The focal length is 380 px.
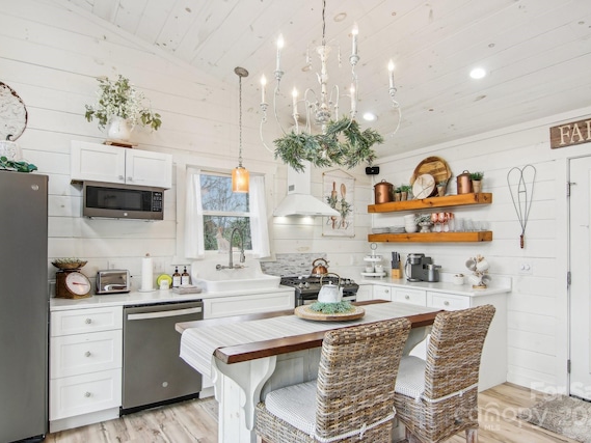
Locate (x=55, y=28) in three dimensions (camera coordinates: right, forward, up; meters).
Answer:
(-2.00, 3.23, 1.61)

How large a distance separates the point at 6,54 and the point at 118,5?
3.11ft

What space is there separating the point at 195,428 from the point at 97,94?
278 cm

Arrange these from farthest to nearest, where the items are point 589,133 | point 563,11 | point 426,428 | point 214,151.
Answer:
1. point 214,151
2. point 589,133
3. point 563,11
4. point 426,428

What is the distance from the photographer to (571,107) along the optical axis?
3083 millimetres

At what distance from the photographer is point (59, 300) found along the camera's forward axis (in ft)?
9.51

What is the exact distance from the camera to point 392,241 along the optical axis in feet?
15.2

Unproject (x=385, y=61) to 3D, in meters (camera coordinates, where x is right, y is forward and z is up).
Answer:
(0.74, 3.10, 1.31)

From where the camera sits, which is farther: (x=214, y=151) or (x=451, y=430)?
(x=214, y=151)

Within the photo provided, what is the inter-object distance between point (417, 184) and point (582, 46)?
213 centimetres

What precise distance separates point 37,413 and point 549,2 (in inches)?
163

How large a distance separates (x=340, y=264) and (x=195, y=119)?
2429 mm

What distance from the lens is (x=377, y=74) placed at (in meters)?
3.28

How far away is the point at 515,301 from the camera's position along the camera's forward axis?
11.6 feet

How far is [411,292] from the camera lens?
3.88 metres

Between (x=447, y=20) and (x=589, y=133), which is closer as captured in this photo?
(x=447, y=20)

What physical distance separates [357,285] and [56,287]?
2.74 m

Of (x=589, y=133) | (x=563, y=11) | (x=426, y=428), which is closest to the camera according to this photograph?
(x=426, y=428)

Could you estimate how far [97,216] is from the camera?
3066 millimetres

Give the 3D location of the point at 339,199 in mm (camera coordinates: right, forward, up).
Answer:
(564, 4877, 282)

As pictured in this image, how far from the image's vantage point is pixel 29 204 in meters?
2.56

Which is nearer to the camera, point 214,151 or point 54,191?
point 54,191

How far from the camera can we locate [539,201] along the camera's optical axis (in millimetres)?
3384
